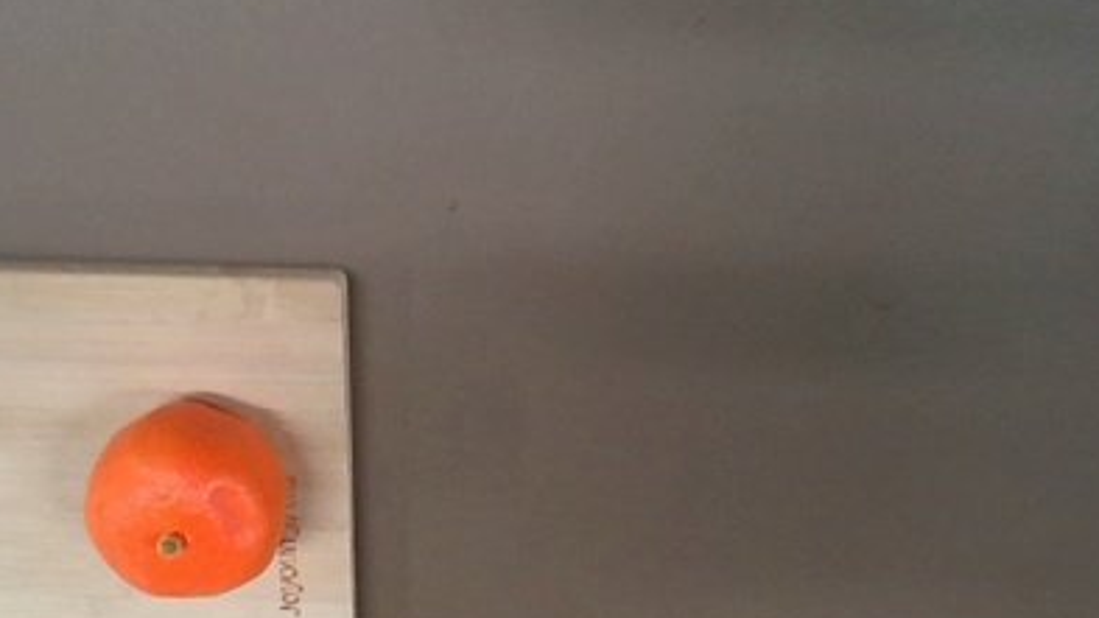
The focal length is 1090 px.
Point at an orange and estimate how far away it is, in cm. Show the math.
Location: (185, 501)
Edge pixels: (90, 475), (280, 523)
Apparent size = √((280 - 90)² + (523 - 475)²) = 196 px
Actual size ≈ 7.1 cm
Distance = focal length × actual size / apparent size = 1090 × 7.1 / 196 = 39.5 cm
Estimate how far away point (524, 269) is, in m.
0.412
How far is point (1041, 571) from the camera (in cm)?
46.3
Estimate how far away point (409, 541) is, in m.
0.471
